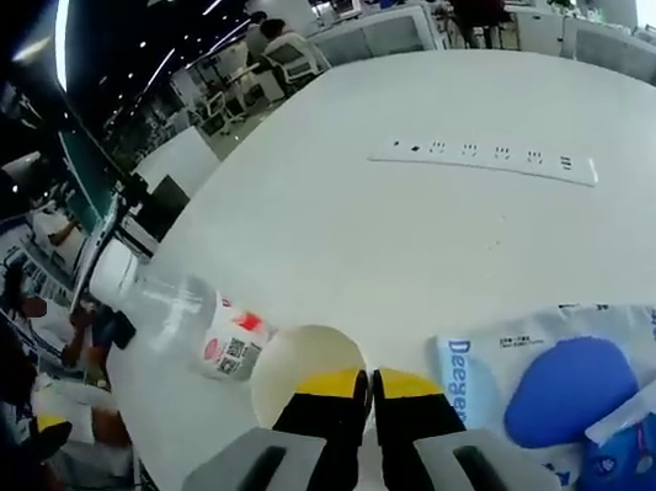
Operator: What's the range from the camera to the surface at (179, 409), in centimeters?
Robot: 25 cm.
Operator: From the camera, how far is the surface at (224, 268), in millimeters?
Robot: 357 mm.
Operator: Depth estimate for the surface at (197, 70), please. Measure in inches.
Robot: 157 in.
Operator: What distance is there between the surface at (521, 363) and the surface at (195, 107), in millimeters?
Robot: 5582 mm.
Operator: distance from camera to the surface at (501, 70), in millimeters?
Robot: 401 mm.
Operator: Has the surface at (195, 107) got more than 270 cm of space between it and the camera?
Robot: Yes.
